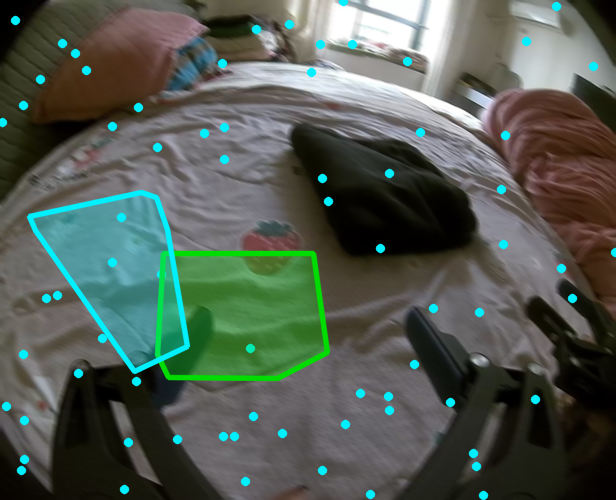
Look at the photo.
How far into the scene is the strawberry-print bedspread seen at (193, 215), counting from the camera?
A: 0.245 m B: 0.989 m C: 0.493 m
A
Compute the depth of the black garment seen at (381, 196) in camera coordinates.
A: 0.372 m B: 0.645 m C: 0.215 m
C
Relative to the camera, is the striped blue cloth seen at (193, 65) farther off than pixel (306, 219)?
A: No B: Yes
B
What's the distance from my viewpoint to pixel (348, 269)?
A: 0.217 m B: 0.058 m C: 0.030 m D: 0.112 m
A
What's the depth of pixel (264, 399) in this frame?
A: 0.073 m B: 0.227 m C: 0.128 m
C
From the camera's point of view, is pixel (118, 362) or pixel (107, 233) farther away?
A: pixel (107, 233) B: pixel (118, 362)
A
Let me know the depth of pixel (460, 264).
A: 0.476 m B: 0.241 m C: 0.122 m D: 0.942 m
B
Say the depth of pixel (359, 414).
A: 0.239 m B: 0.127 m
B
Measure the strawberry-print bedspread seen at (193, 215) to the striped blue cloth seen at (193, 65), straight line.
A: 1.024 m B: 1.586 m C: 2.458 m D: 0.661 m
D
